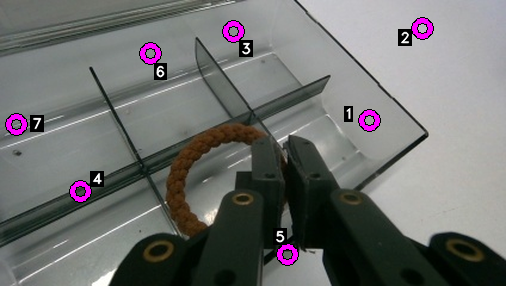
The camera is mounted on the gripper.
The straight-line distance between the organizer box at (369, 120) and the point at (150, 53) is 14cm.
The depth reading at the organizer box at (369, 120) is 15cm.
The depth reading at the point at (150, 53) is 17cm.
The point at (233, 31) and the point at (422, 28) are 20cm apart.
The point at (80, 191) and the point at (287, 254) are 10cm apart.
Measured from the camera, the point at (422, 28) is 26cm away.
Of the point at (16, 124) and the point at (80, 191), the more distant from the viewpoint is the point at (16, 124).
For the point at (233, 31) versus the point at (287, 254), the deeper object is the point at (233, 31).
